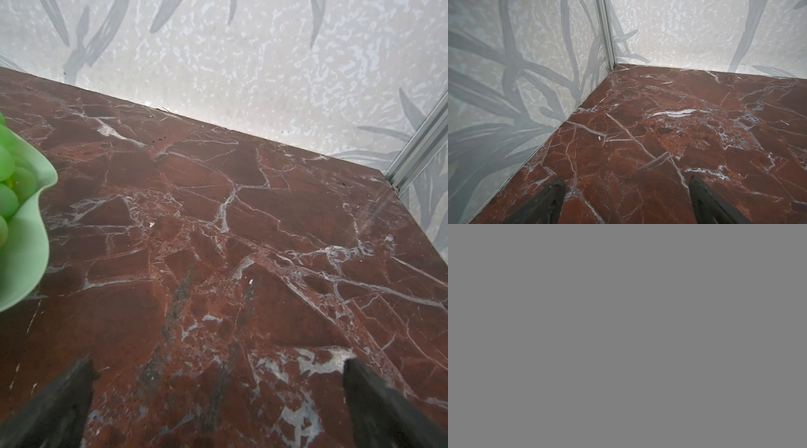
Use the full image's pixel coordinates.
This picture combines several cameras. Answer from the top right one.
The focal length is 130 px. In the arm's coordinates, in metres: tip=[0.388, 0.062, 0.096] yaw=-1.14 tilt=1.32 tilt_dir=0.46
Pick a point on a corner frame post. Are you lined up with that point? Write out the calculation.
Corner frame post: at (607, 35)
Spot straight below the gripper: (633, 215)
Offset right in the picture ≈ -0.060 m
Offset up in the picture ≈ 0.436 m
Picture right, in the arm's axes = (cos(yaw), sin(yaw)) = (cos(-1.14), sin(-1.14)) = (0.418, -0.909)
Picture up, in the arm's axes = (-sin(yaw), cos(yaw)) = (0.909, 0.418)
Move = offset right * picture right + offset up * picture up = -0.060 * (0.418, -0.909) + 0.436 * (0.909, 0.418) = (0.371, 0.237) m
Goal = tip + move = (0.388, 0.062) + (0.371, 0.237) = (0.759, 0.299) m
Length of the move = sqrt(0.371^2 + 0.237^2) = 0.440 m
Lined up (within 0.02 m)? 0.440 >= 0.02, so no
